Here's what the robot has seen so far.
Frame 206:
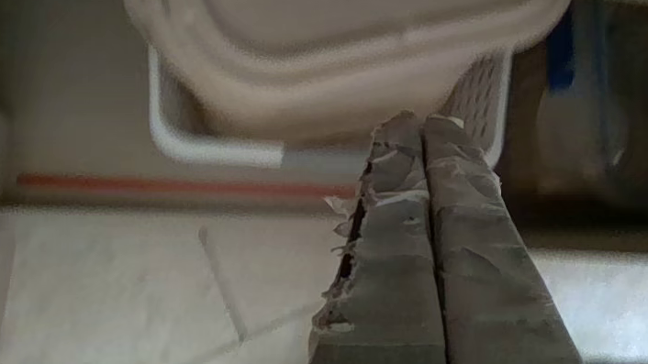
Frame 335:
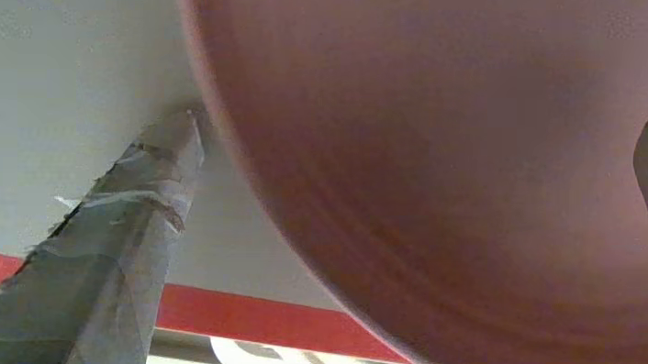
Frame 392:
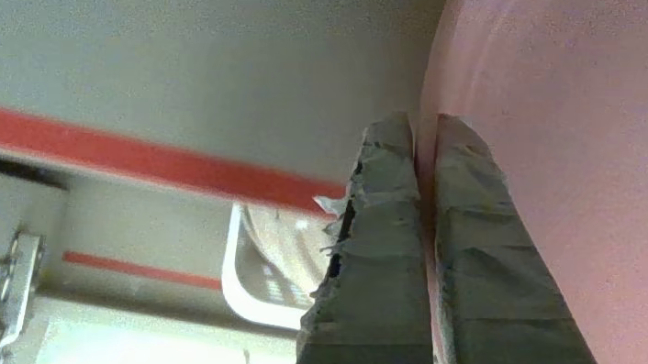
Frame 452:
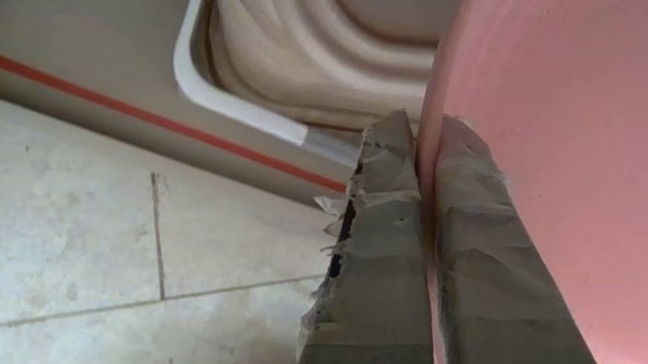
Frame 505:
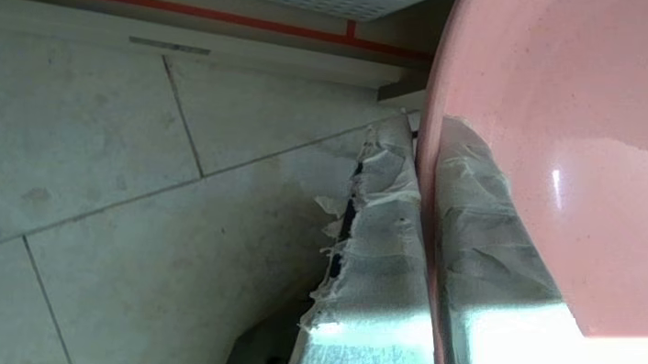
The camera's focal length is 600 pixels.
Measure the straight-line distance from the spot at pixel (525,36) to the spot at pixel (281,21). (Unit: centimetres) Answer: roughly 50.4cm
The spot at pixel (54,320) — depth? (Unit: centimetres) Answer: roughly 63.1cm
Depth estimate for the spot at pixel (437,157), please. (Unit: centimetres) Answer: roughly 10.7cm
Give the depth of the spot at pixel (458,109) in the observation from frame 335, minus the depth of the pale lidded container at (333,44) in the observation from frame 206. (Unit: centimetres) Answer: -17.2cm
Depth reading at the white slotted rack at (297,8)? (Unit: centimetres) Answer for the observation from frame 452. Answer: roughly 24.8cm
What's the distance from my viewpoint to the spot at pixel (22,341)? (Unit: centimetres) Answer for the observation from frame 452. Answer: roughly 57.7cm
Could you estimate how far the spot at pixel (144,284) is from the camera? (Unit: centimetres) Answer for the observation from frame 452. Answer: roughly 61.1cm
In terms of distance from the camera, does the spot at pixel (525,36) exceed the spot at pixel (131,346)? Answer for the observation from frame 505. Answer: no
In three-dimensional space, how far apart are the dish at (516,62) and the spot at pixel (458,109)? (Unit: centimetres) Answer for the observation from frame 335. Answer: roughly 1.9cm
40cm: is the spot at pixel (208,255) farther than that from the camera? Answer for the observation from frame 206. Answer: yes
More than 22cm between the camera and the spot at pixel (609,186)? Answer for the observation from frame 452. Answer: no
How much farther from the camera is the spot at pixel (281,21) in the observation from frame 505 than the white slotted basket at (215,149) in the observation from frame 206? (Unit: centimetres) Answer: 20.7cm
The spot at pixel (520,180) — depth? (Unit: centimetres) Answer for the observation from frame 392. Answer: roughly 15.4cm
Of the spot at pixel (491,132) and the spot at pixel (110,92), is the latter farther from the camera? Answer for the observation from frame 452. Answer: yes
